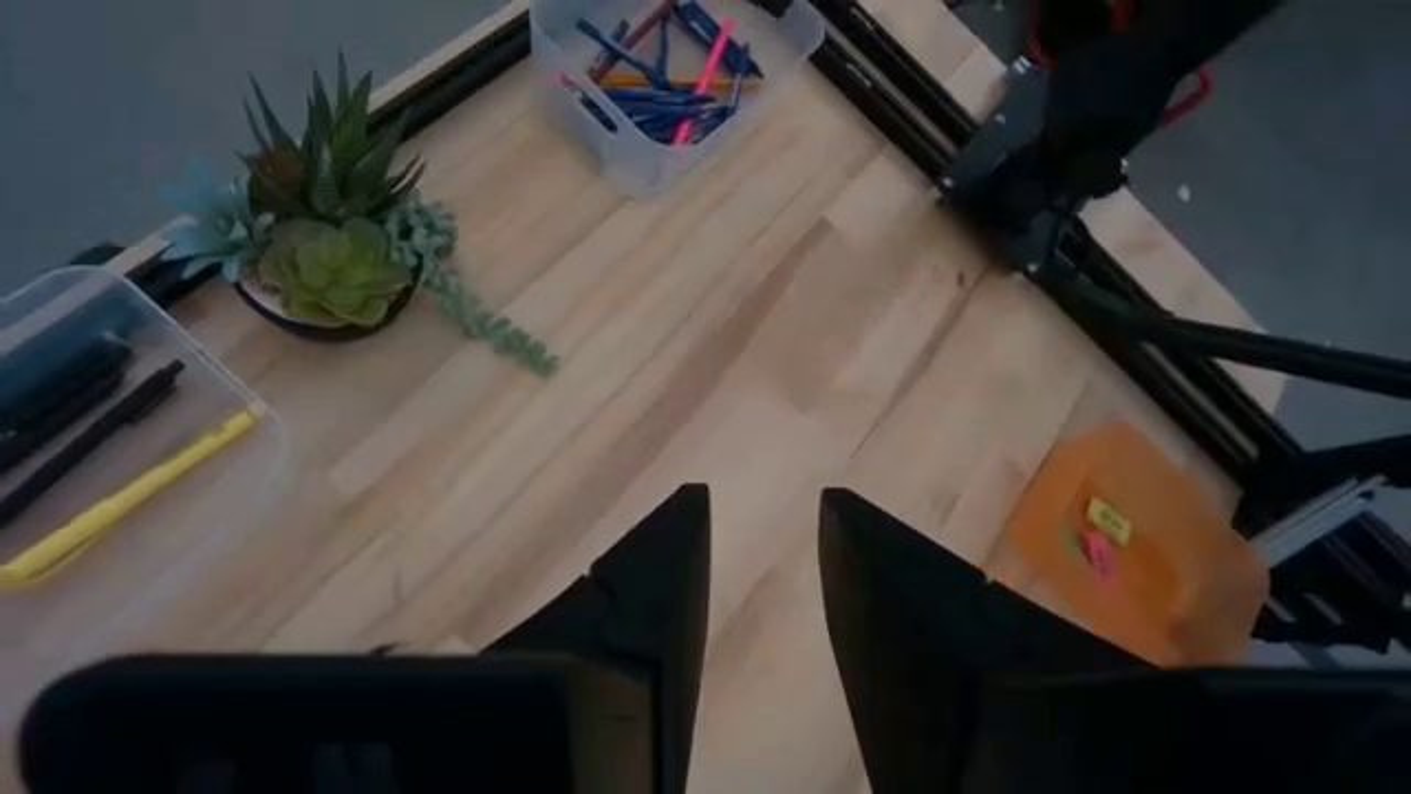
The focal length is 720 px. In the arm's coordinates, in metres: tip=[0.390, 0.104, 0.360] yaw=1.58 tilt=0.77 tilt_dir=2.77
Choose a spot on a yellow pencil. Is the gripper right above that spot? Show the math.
Yellow pencil: at (51, 552)
Going straight down, the gripper lands at: (527, 637)
Error right in the picture ~ -0.241 m
Error up in the picture ~ 0.036 m
Picture right, in the arm's axes = (cos(yaw), sin(yaw)) = (cos(1.58), sin(1.58)) = (-0.009, 1.000)
Picture up, in the arm's axes = (-sin(yaw), cos(yaw)) = (-1.000, -0.009)
Move = error right * picture right + error up * picture up = -0.241 * (-0.009, 1.000) + 0.036 * (-1.000, -0.009) = (-0.034, -0.241) m
New position = tip + move = (0.390, 0.104) + (-0.034, -0.241) = (0.356, -0.137) m
Length of the move = sqrt((-0.034)**2 + (-0.241)**2) = 0.243 m
Lined up (within 0.02 m)? 0.243 >= 0.02, so no
